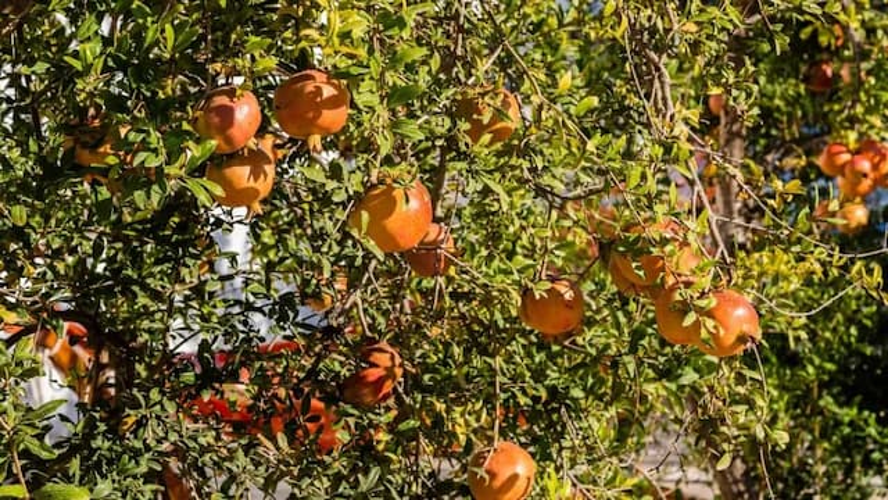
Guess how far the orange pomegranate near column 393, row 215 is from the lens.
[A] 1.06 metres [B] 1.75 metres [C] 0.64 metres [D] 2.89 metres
B
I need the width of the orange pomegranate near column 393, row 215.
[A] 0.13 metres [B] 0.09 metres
B
